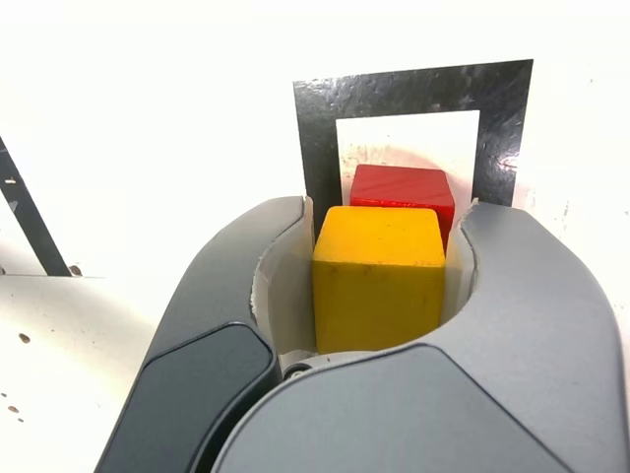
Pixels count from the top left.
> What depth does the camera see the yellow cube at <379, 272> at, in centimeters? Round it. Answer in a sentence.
Relative to the camera, the yellow cube at <379, 272> sits at a depth of 11 centimeters.
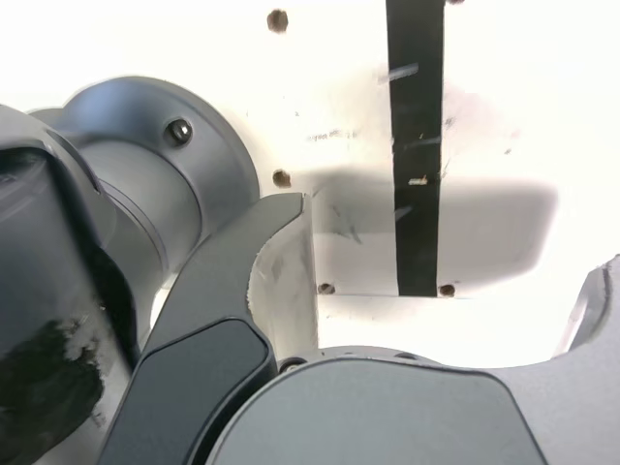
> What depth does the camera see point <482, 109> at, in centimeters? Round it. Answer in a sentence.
Relative to the camera, point <482, 109> sits at a depth of 15 centimeters.
